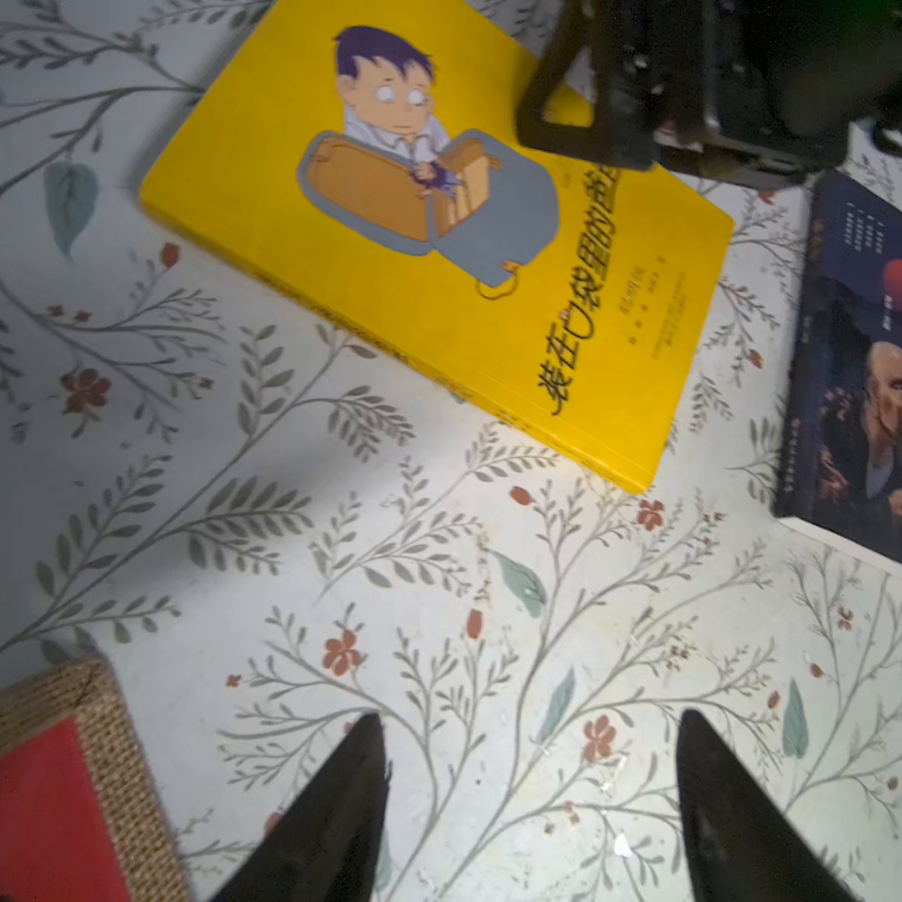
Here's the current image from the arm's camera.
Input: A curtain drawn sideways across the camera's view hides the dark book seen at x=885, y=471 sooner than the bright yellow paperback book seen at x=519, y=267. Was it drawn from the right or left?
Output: Right
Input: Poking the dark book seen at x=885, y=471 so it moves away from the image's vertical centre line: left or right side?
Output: Left
